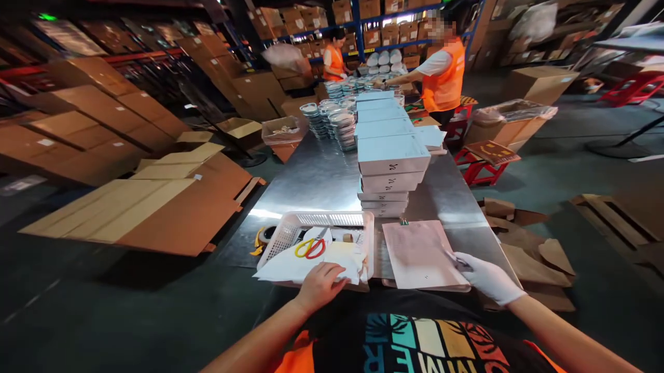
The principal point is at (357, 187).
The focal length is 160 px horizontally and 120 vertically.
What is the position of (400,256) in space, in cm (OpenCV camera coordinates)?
(16.4, 34.7, 62.4)

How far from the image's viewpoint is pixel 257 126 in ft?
8.29

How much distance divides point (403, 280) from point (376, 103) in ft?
3.02

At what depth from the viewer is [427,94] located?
4.593ft

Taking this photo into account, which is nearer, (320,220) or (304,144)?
(320,220)

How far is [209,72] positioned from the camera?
3292 mm

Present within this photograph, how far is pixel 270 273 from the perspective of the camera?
1.778 ft

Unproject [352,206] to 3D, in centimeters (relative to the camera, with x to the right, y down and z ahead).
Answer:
(-2.5, 13.3, 90.6)

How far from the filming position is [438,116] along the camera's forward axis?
1577 mm

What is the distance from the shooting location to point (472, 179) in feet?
4.81

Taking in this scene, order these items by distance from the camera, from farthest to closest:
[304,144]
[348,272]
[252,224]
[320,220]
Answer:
[304,144] → [252,224] → [320,220] → [348,272]

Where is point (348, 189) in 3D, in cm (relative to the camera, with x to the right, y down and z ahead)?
(-5.1, 1.6, 100.1)

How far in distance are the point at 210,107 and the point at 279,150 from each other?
0.88 metres

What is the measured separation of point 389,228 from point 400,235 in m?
0.06

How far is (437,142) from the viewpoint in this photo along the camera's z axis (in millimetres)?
994

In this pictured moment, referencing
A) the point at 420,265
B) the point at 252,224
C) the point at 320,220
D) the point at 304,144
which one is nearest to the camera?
the point at 420,265

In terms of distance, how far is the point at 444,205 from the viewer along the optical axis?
0.78 metres

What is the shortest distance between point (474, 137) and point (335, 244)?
1.95 m

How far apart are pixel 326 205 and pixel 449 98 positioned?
153.4 cm

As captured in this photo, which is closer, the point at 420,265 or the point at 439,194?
the point at 420,265

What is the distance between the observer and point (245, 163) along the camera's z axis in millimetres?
2925

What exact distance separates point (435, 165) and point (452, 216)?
44.0 cm

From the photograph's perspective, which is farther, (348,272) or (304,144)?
(304,144)
